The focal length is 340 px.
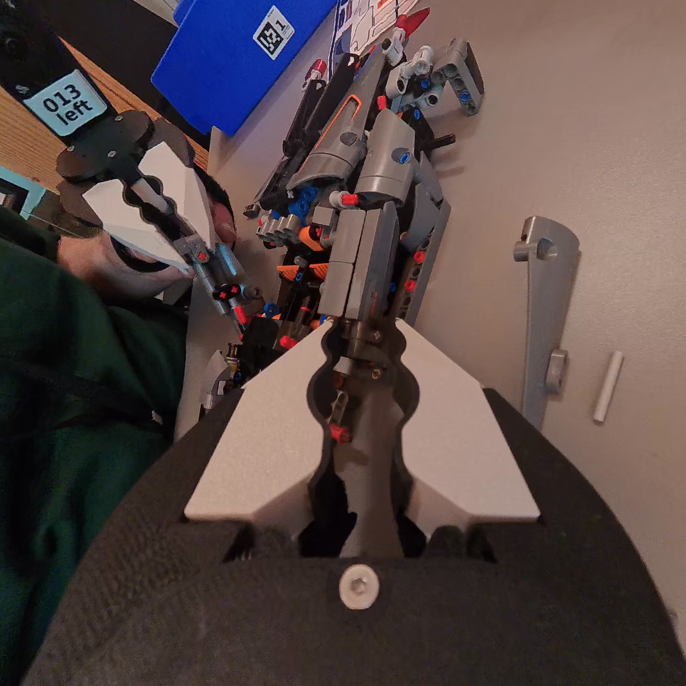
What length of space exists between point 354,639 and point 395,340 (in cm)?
8.9

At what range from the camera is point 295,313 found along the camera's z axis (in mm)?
189

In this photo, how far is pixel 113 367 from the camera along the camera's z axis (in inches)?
11.77

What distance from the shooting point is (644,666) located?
41 millimetres

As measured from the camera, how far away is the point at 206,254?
200mm

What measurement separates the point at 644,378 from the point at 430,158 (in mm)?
164

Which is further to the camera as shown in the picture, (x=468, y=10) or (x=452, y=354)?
(x=468, y=10)

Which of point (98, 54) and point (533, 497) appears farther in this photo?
point (98, 54)

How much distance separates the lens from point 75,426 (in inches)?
10.60

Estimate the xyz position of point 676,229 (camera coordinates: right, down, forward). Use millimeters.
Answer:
(113, -38, 108)

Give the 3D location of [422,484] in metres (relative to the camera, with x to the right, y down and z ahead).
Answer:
(0.016, 0.029, 0.067)

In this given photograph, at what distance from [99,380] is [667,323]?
1.177ft

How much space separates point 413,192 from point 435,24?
0.179m

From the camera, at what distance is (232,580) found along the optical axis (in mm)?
50

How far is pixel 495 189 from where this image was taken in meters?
0.163

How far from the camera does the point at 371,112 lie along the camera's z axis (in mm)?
174

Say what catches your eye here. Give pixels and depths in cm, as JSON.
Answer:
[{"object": "small grey-and-red pin subassembly", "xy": [218, 269], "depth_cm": 20.9}]

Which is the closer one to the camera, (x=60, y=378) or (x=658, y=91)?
(x=658, y=91)
